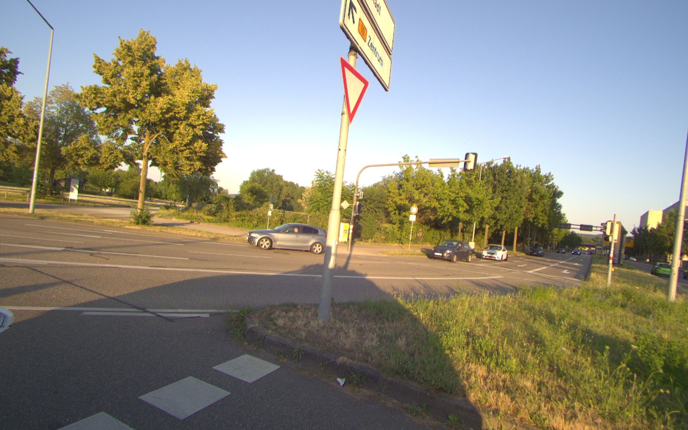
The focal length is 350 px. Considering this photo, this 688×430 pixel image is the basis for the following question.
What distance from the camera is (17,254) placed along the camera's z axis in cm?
787

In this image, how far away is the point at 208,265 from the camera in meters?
9.86

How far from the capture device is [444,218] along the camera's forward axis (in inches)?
1440

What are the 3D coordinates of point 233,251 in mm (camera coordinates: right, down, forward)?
(-4691, 1062, 14834)

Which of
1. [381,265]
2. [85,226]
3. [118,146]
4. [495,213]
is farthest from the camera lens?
[495,213]

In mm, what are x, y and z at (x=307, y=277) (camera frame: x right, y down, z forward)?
(-1069, 1431, 9955)

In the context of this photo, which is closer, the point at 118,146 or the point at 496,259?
the point at 118,146

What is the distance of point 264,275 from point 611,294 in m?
10.9

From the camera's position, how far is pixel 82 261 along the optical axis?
8.04 meters

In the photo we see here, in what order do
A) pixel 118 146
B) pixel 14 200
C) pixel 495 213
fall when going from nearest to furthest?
1. pixel 118 146
2. pixel 14 200
3. pixel 495 213

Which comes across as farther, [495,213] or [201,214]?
[495,213]

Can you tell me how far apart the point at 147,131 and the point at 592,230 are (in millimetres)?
82364

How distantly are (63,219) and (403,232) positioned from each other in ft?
83.7

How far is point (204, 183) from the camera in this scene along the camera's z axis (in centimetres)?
4857

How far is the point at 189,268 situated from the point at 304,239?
8906 millimetres

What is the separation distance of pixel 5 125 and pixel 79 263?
19507mm

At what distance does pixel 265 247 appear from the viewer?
672 inches

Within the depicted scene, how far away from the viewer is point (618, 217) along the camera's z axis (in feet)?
55.7

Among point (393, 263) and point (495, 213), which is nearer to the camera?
point (393, 263)

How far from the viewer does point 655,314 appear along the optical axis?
8.26 meters

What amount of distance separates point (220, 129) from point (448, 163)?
567 inches

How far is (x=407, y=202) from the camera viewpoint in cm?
3348

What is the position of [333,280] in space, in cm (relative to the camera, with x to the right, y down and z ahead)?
(-34, 150, 983)
